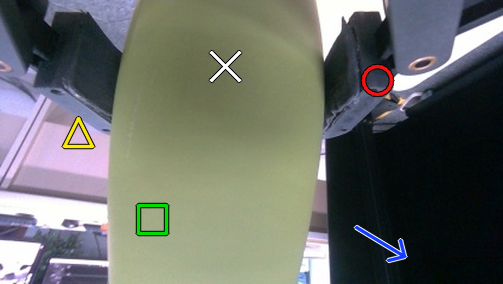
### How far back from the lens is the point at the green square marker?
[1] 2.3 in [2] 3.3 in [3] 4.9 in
1

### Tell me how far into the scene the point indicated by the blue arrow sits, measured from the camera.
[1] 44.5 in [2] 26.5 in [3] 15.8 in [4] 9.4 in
1

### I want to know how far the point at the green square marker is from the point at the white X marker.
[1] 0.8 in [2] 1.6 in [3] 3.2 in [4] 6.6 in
2

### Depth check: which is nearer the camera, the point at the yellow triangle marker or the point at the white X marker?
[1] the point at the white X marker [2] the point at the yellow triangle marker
1

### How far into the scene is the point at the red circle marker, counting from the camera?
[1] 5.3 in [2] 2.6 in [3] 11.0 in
2

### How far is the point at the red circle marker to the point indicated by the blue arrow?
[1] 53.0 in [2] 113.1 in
1

